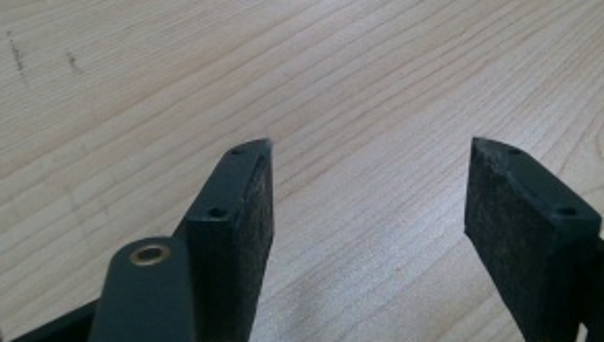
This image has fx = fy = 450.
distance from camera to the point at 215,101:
7 inches
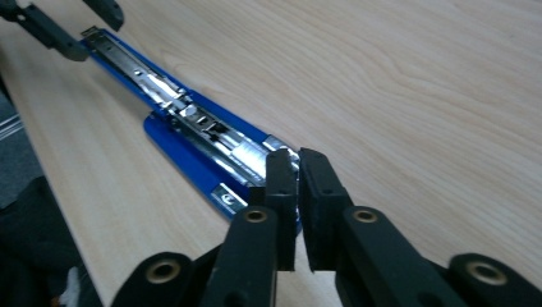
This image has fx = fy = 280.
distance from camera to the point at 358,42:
9 inches
